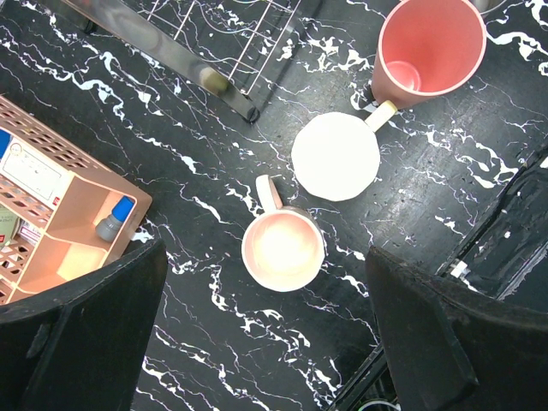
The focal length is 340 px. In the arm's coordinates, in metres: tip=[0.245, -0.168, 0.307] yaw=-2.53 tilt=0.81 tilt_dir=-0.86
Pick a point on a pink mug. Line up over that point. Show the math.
Pink mug: at (282, 243)
Where the gripper would land: (288, 213)
Offset right in the picture ≈ -0.011 m
Offset up in the picture ≈ -0.046 m
Picture right, in the arm's axes = (cos(yaw), sin(yaw)) = (cos(-2.53), sin(-2.53)) = (-0.819, -0.574)
Picture up, in the arm's axes = (-sin(yaw), cos(yaw)) = (0.574, -0.819)
Move = offset right * picture right + offset up * picture up = -0.011 * (-0.819, -0.574) + (-0.046) * (0.574, -0.819) = (-0.017, 0.044) m
Target = tip + move = (0.245, -0.168) + (-0.017, 0.044) = (0.228, -0.124) m
Distance to move = sqrt((-0.017)^2 + 0.044^2) = 0.047 m
Already lined up (within 0.02 m)? 0.047 >= 0.02, so no
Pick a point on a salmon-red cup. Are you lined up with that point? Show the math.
Salmon-red cup: at (432, 40)
Where the gripper would land: (288, 213)
Offset right in the picture ≈ 0.144 m
Offset up in the picture ≈ 0.176 m
Picture right, in the arm's axes = (cos(yaw), sin(yaw)) = (cos(-2.53), sin(-2.53)) = (-0.819, -0.574)
Picture up, in the arm's axes = (-sin(yaw), cos(yaw)) = (0.574, -0.819)
Move = offset right * picture right + offset up * picture up = 0.144 * (-0.819, -0.574) + 0.176 * (0.574, -0.819) = (-0.017, -0.227) m
Target = tip + move = (0.245, -0.168) + (-0.017, -0.227) = (0.228, -0.395) m
Distance to move = sqrt((-0.017)^2 + (-0.227)^2) = 0.228 m
Lined up (within 0.02 m)? 0.228 >= 0.02, so no
